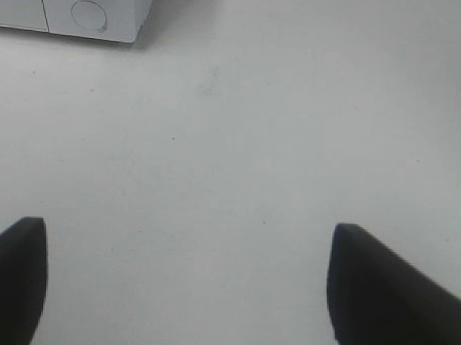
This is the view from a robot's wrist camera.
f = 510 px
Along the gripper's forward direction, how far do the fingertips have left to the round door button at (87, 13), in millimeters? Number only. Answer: 418
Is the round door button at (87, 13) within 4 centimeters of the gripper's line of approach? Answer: no
